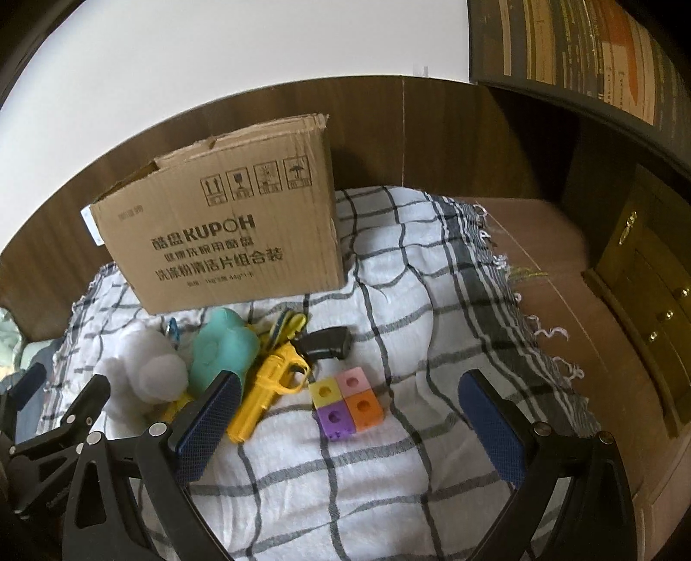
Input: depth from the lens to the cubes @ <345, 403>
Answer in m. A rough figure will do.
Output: about 0.16 meters
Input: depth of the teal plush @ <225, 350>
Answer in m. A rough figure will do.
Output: about 0.17 meters
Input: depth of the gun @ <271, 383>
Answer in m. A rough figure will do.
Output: about 0.18 meters
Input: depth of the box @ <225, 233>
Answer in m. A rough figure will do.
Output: about 0.19 meters
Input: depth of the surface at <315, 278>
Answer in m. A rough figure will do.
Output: about 0.24 meters
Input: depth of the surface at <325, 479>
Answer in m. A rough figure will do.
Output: about 0.14 meters
